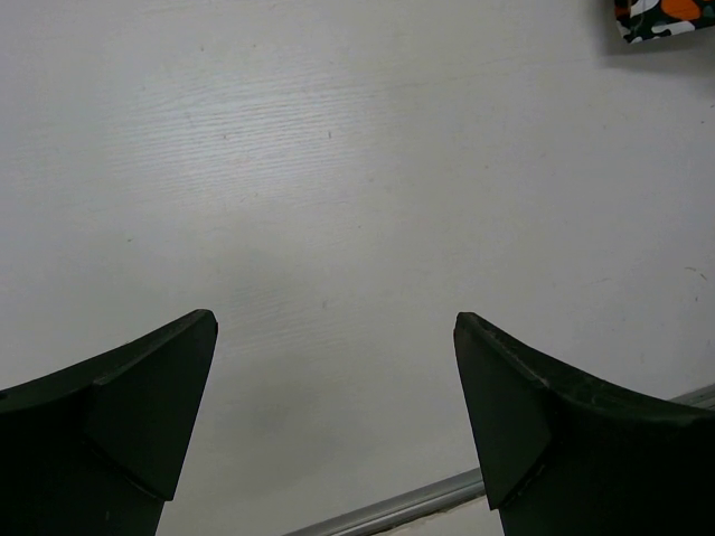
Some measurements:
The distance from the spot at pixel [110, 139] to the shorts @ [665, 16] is 48.8 centimeters.
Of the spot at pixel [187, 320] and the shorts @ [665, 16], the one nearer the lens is the spot at pixel [187, 320].
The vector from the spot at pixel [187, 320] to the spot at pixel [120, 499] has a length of 5.2 centimeters.
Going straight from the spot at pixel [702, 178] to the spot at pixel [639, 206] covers 8.7 centimeters.
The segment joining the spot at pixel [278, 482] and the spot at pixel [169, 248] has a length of 23.1 centimeters.
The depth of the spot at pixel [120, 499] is 9.0 centimeters.
